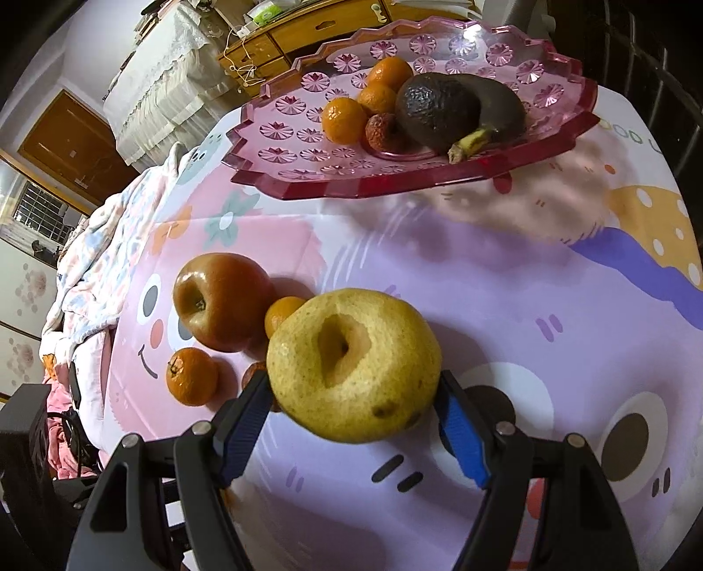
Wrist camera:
The direct distance between the pear at (354,365) and the pink dish at (308,132) works out to 7.9 in.
In the depth comparison of the dark banana at (505,112) and the pink dish at (308,132), the closer one is the dark banana.
Relative to the pear at (354,365), the avocado at (435,110) is further back by 1.4 in.
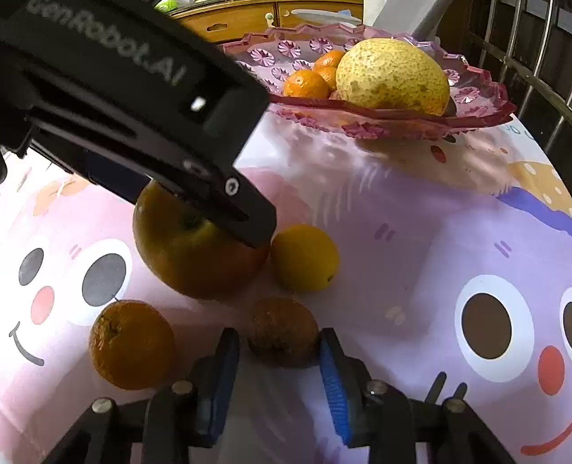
The direct distance between the wrinkled brown fruit at (284,332) and the tangerine at (132,345) works out to 2.6 in.
In the depth comparison of the yellow kumquat at (306,258) and the tangerine at (132,345), the closer one is the tangerine.
Relative to the wrinkled brown fruit at (284,332), pixel (386,258) is further back by 1.7 in.
